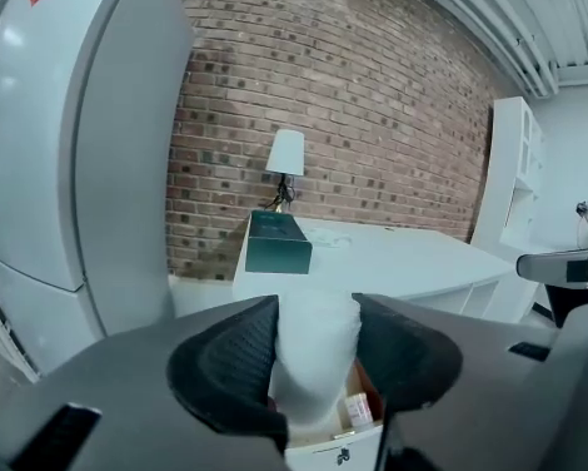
Question: Okay, the spot at pixel (435, 201) versus the spot at pixel (318, 122): which one's closer to the camera?
Answer: the spot at pixel (318, 122)

Question: What's the depth of the spot at pixel (410, 114) in this frame?
Answer: approx. 0.889 m

Question: How far away from the viewer does the spot at pixel (165, 284) sit?
Answer: approx. 0.877 m

